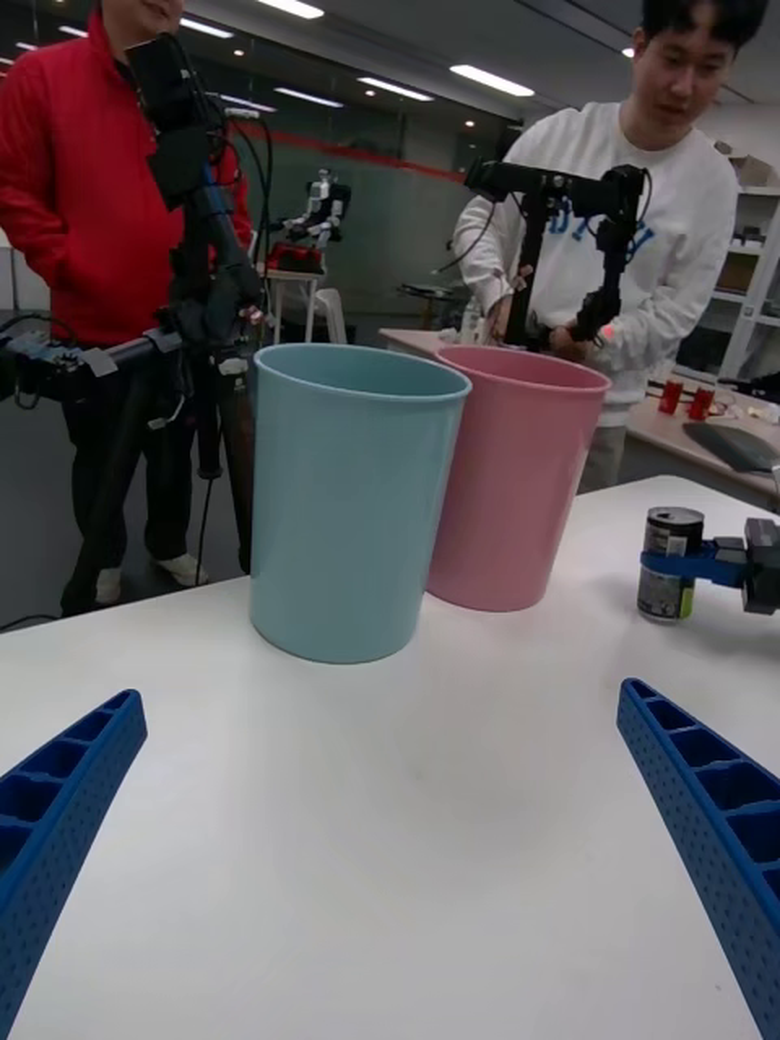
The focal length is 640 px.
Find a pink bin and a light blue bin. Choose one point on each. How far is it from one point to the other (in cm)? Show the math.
Pink bin: at (524, 442), depth ≈ 50.9 cm
Light blue bin: at (350, 475), depth ≈ 40.6 cm
Gap in the image plane ≈ 13.7 cm
Depth gap = 50.9 − 40.6 = 10.3 cm
Distance = √(gap in the image plane² + depth gap²) = √(13.7² + 10.3²) = 17.1 cm
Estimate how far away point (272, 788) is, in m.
0.37
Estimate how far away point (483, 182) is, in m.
1.02
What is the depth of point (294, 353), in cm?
48.9
